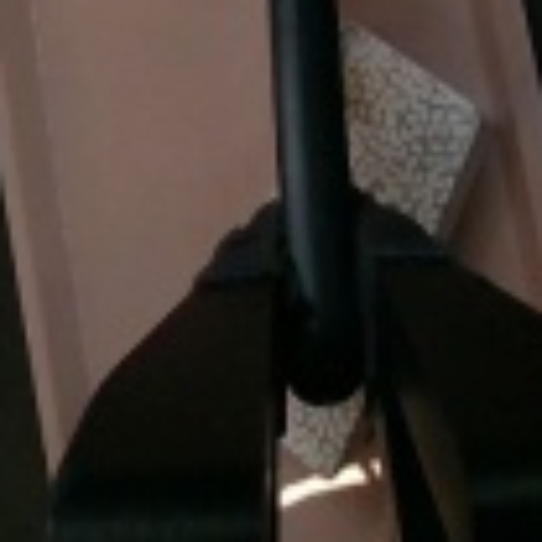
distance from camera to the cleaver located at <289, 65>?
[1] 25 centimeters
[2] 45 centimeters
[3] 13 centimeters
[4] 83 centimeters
3
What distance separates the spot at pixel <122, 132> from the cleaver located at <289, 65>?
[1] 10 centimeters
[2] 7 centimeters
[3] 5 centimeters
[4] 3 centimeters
1
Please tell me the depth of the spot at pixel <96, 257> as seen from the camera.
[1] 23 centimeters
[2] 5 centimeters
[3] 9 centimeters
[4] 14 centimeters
1
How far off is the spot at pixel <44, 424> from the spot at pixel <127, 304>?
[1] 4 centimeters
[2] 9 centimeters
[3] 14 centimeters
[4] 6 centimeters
1
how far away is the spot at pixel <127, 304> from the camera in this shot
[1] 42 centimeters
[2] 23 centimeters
2
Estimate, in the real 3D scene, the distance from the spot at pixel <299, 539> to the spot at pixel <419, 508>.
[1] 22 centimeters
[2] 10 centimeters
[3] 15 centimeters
2
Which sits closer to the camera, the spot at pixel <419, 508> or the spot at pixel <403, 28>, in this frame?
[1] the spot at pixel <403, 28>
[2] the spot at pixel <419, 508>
2
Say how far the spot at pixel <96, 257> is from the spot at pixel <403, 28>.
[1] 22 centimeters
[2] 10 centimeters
2
